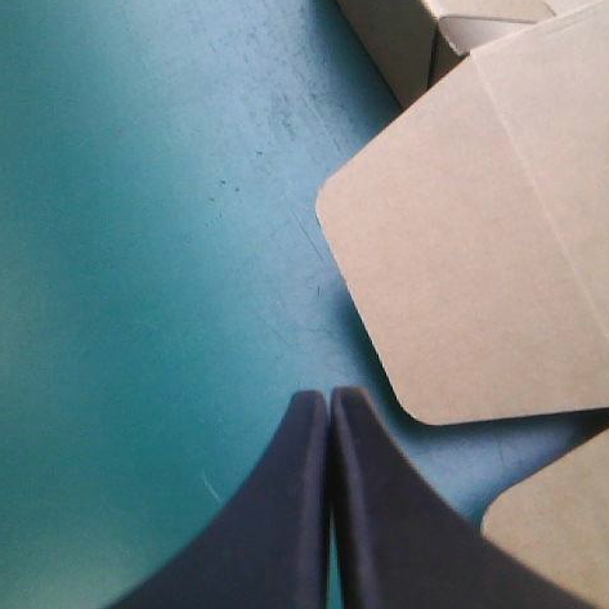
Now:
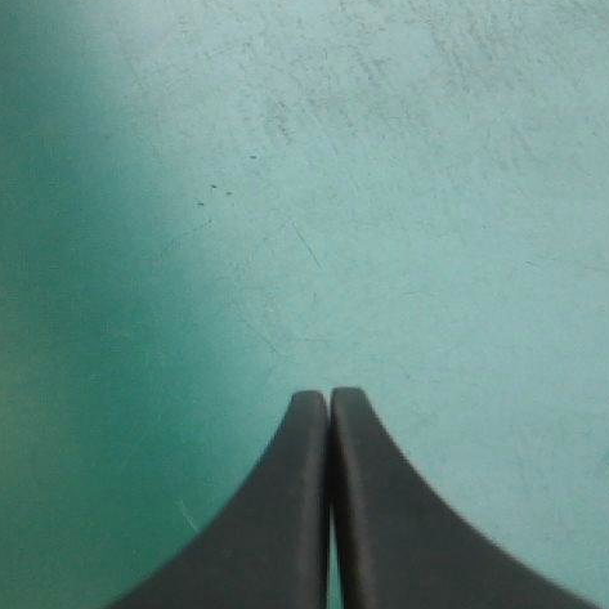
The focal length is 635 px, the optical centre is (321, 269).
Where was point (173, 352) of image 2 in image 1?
[190, 340]
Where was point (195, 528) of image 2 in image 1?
[216, 498]
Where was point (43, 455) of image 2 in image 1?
[79, 433]
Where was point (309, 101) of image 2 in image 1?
[312, 95]
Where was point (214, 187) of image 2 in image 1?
[223, 183]
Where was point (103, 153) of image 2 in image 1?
[118, 148]
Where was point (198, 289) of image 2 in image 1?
[212, 281]
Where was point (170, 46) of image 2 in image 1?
[178, 37]
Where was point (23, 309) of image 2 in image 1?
[53, 300]
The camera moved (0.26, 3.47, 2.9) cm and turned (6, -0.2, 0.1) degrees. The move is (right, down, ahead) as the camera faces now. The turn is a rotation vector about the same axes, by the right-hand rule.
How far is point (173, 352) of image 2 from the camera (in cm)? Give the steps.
Match in image 1: (190, 340)
Lens distortion: small
With the camera's turn undone = (190, 340) rotated by (-6, 0.2, -0.1) degrees = (190, 409)
Shift in y = 409 - 352 = 57 px
Pixels from centre = 409 - 269 = 140 px
Depth = (focal length * move down - pixels from centre * move ahead) / shift = (635 * 3.47 - 140 * 2.9) / 57 = (2203.45 - 406) / 57 = 1797.45 / 57 = 31.5 cm
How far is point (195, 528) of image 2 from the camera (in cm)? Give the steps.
Match in image 1: (216, 498)
Lens distortion: small
With the camera's turn undone = (216, 498) rotated by (-6, 0.2, -0.1) degrees = (214, 576)
Shift in y = 576 - 528 = 48 px
Pixels from centre = 576 - 269 = 307 px
Depth = (focal length * move down - pixels from centre * move ahead) / shift = (635 * 3.47 - 307 * 2.9) / 48 = (2203.45 - 890.3) / 48 = 1313.15 / 48 = 27.4 cm
